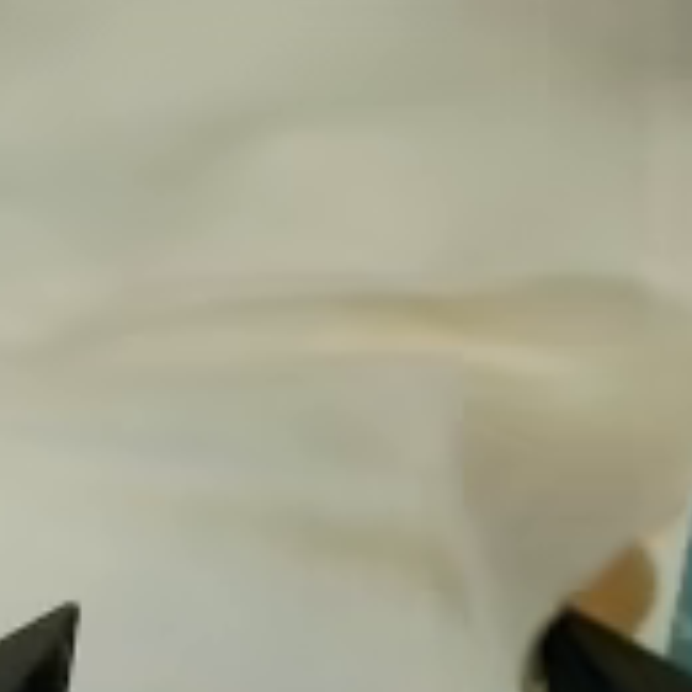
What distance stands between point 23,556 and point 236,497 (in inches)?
2.99

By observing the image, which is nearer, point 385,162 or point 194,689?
point 385,162

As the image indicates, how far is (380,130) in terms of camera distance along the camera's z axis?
210 millimetres

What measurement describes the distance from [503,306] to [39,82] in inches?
3.97

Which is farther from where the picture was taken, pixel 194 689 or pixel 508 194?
pixel 194 689

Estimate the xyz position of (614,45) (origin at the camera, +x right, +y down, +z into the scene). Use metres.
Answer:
(0.039, -0.044, 0.183)

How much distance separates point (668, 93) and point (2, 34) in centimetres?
12.8

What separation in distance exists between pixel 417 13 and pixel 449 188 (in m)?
0.030

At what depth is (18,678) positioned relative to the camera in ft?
0.531

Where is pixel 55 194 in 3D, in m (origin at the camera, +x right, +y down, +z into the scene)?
(-0.060, -0.032, 0.253)

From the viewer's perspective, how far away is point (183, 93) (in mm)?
223

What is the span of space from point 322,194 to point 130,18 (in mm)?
46

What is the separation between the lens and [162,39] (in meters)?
0.219

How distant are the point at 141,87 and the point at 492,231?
7.1cm

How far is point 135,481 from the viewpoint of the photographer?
278mm

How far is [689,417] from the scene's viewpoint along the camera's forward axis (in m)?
0.212

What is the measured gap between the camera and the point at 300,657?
27.9 cm

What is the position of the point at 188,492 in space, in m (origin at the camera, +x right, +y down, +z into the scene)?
(-0.035, 0.033, 0.271)

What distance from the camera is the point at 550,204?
0.201 meters

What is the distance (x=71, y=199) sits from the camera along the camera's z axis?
25.2 cm

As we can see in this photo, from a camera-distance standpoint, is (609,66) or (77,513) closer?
(609,66)
